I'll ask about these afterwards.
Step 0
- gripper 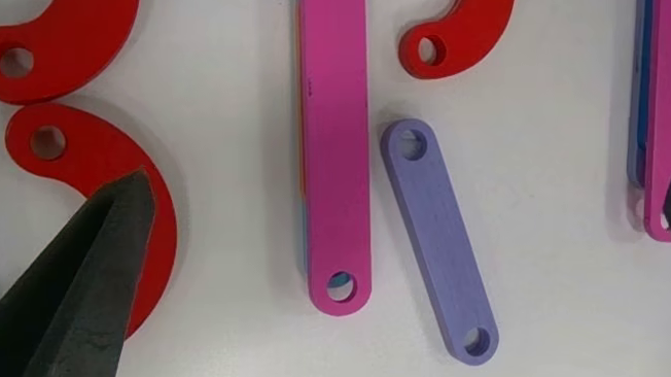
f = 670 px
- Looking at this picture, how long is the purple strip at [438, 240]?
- 3 in
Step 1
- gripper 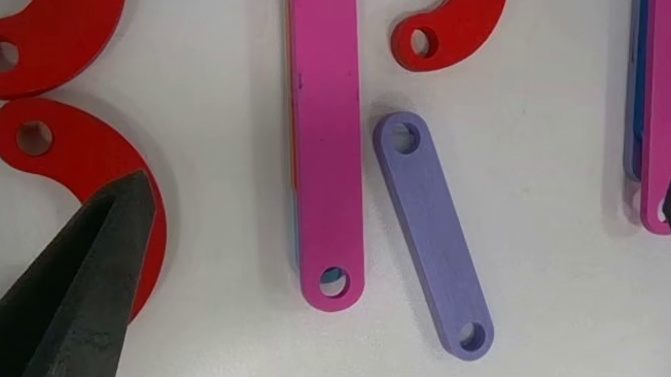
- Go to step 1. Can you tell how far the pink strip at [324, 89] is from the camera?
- 8 in
